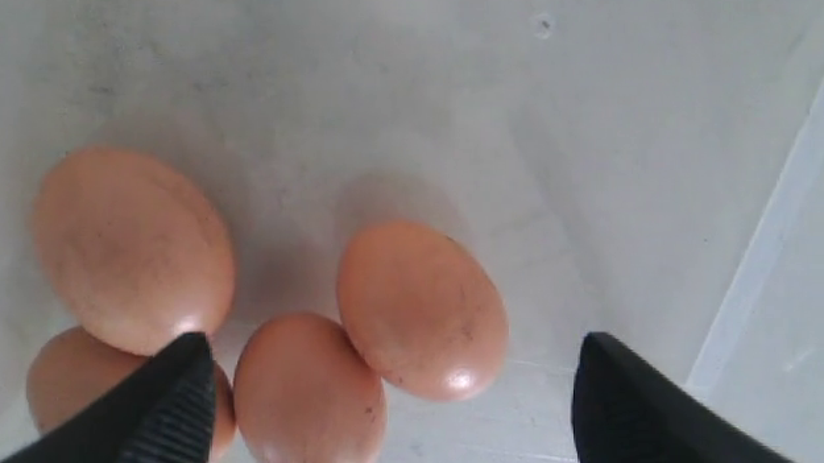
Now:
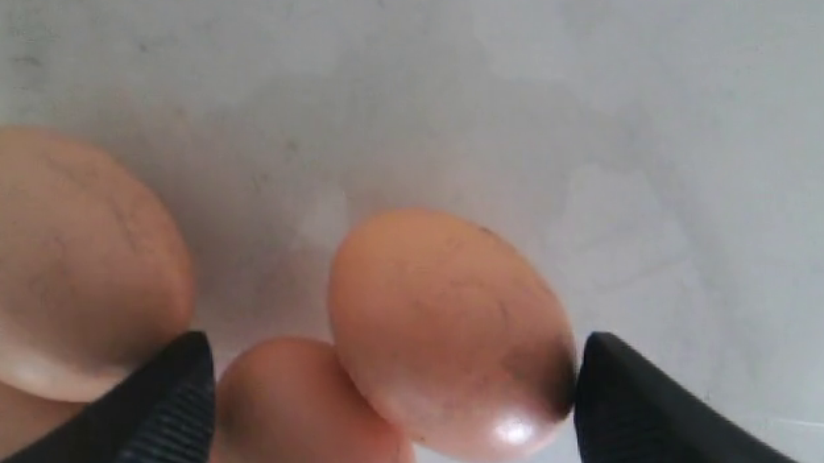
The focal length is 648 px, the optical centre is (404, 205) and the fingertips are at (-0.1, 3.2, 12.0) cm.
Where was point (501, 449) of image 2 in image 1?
[453, 390]
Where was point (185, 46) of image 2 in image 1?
[233, 90]
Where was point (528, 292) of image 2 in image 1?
[478, 282]
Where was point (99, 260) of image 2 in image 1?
[186, 251]
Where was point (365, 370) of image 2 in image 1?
[363, 334]
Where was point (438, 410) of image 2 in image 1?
[413, 363]
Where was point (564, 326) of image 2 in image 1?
[501, 306]
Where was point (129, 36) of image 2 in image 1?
[190, 79]
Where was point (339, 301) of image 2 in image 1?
[345, 286]
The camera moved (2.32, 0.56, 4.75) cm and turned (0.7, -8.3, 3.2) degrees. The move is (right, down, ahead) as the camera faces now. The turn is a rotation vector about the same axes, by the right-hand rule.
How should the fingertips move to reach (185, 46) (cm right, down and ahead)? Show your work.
Match in image 1: (233, 90)
Lens distortion: small
Corrected for the turn = (233, 90) rotated by (-0.7, 8.3, -3.2) degrees = (325, 108)
Shift in x = 325 - 185 = 140 px
Pixels from centre = 325 - 404 = -79 px
Depth = (focal length · move right - pixels from centre · move ahead) / shift = (648 · 2.32 - (-79) · 4.75) / 140 = (1503.36 - (-375.25)) / 140 = 1878.61 / 140 = 13.4 cm
Right of the camera = (x - centre x) · depth / focal length = (185 - 404) · 13.4 / 648 = -4.5 cm
Down from the camera = (y - centre y) · depth / focal length = (46 - 205) · 13.4 / 648 = -3.3 cm
From the fingertips = (right, down, depth) - fingertips = (-4.5, -3.3, 13.4) - (-0.1, 3.2, 12.0) = (-4.4, -6.5, 1.4) cm
Between the fingers? no
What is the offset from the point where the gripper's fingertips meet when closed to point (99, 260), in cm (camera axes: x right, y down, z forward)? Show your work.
Match in image 1: (186, 251)
Lens distortion: small
Corrected for the turn = (186, 251) rotated by (-0.7, 8.3, -3.2) degrees = (289, 266)
Shift in x = 289 - 99 = 190 px
Pixels from centre = 289 - 404 = -115 px
Depth = (focal length · move right - pixels from centre · move ahead) / shift = (648 · 2.32 - (-115) · 4.75) / 190 = (1503.36 - (-546.25)) / 190 = 2049.61 / 190 = 10.8 cm
Right of the camera = (x - centre x) · depth / focal length = (99 - 404) · 10.8 / 648 = -5.1 cm
Down from the camera = (y - centre y) · depth / focal length = (260 - 205) · 10.8 / 648 = 0.9 cm
From the fingertips = (right, down, depth) - fingertips = (-5.1, 0.9, 10.8) - (-0.1, 3.2, 12.0) = (-5.0, -2.3, -1.2) cm
Between the fingers? no
